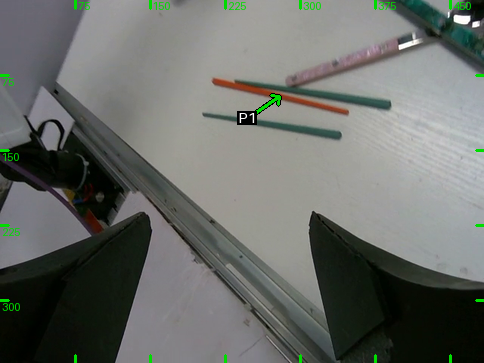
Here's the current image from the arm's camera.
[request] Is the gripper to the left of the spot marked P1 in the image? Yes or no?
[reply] yes
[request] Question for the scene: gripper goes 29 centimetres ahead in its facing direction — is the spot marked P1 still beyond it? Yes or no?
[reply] no
